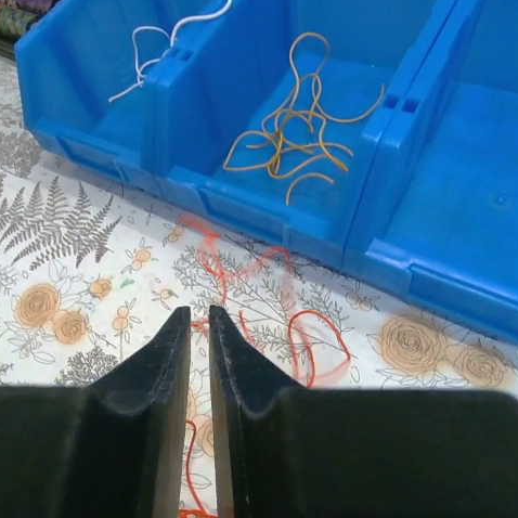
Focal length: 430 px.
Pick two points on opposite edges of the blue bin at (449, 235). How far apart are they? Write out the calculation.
Physical size ≈ 17.8 cm
Edges: (447, 23), (447, 315)
Size in pixels = 315 - 23 = 292 px
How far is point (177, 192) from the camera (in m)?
0.328
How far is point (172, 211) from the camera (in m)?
0.375
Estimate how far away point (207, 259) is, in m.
0.345
